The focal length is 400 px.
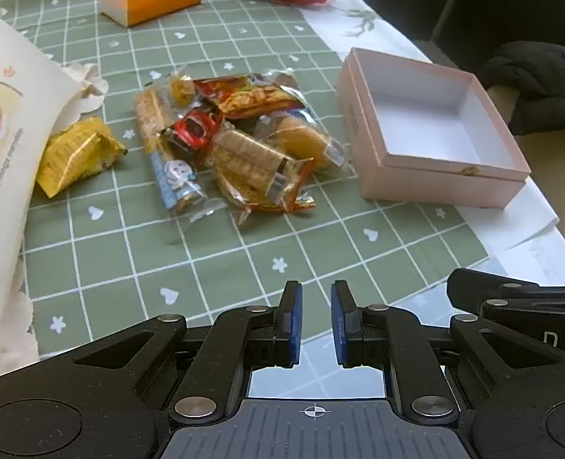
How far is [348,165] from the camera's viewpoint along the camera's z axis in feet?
1.446

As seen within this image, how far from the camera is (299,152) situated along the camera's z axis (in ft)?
1.275

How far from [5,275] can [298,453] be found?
0.314 m

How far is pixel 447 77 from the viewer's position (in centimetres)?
50.8

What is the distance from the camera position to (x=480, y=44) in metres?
2.067

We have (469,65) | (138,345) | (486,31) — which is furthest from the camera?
(469,65)

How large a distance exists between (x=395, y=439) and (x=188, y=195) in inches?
12.23

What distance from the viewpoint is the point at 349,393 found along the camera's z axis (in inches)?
11.89

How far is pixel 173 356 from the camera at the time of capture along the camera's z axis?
8.6cm

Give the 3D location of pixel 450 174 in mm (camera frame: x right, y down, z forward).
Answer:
(178, -56, 395)

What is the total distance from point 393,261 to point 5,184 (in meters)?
0.368

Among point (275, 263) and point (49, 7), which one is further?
point (49, 7)

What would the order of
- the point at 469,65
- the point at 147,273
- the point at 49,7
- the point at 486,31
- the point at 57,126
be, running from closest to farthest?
1. the point at 147,273
2. the point at 57,126
3. the point at 49,7
4. the point at 486,31
5. the point at 469,65

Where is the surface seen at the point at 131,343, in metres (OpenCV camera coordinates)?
(-0.035, 0.026, 0.085)

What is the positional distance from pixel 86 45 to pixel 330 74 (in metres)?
0.359

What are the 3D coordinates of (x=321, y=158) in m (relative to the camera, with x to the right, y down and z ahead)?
(0.038, -0.068, 0.383)

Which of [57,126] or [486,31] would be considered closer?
[57,126]

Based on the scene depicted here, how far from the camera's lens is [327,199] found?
0.407 meters

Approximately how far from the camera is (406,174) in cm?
39.0

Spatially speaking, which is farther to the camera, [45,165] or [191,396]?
[45,165]

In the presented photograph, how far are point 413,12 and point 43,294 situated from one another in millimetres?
2595

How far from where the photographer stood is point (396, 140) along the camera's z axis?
48.0 centimetres

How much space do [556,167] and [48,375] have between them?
90.3 centimetres
